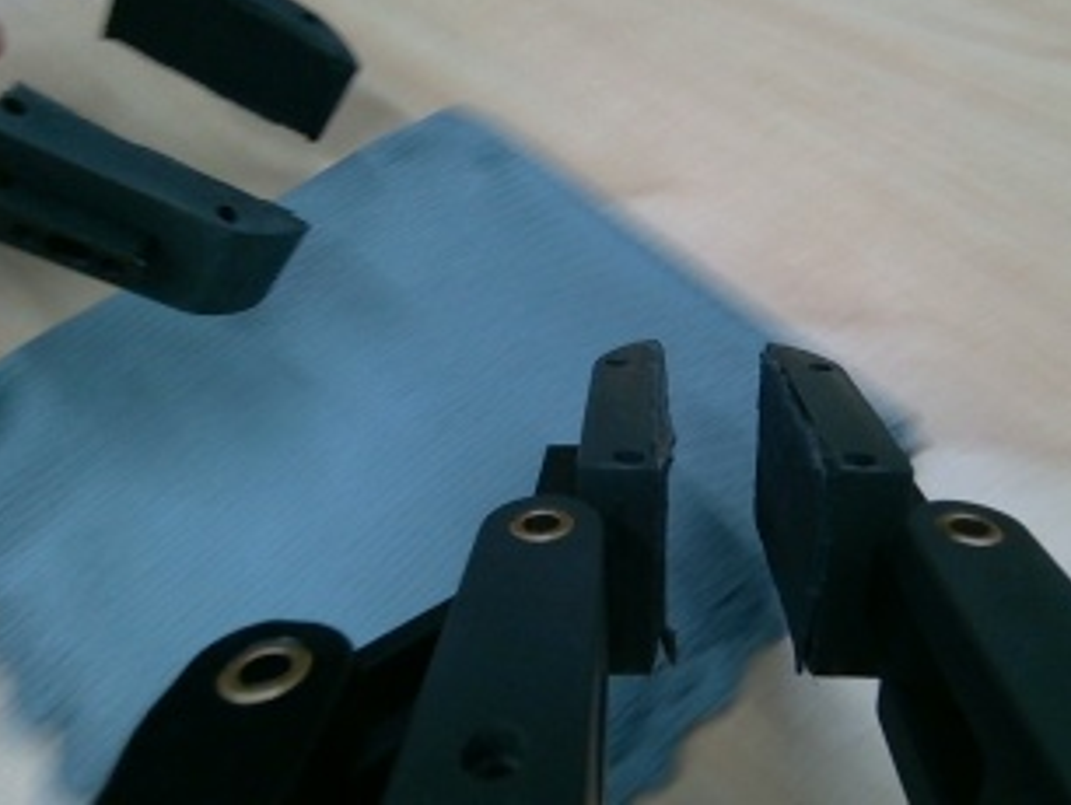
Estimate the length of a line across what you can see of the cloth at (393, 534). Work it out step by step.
True span ~ 12.8 cm
Edge pixels: (55, 731), (754, 325)
Span in pixels = sqrt((754 - 55)**2 + (731 - 325)**2) = 808 px
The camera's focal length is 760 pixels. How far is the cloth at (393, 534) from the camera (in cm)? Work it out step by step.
Depth = focal length * true span / span in pixels = 760 * 12.8 / 808 = 12.0 cm
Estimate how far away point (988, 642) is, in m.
0.056
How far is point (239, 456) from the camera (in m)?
0.132
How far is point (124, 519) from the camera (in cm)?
12.8
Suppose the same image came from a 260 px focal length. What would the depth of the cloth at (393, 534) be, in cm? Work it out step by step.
Depth = focal length * true span / span in pixels = 260 * 12.8 / 808 = 4.1 cm
